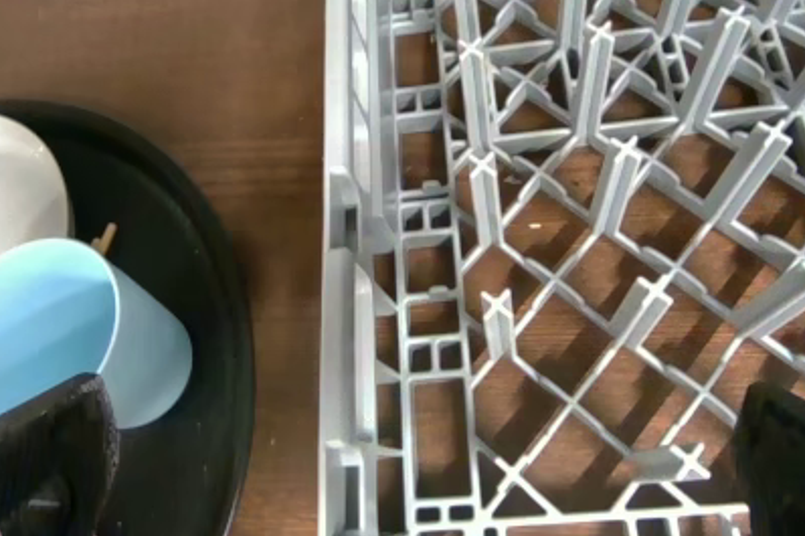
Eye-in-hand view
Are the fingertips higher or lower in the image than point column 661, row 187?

lower

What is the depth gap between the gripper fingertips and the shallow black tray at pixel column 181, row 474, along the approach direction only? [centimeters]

approx. 14.6 centimeters

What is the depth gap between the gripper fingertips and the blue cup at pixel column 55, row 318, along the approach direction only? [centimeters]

approx. 16.5 centimeters

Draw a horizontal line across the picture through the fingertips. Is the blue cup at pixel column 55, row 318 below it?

no

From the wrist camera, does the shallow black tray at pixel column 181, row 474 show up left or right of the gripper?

left

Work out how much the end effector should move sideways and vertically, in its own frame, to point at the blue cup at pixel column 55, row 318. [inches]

6.5 inches left, 4.3 inches down

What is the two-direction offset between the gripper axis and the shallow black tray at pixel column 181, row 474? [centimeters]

11.3 centimeters left, 18.3 centimeters down

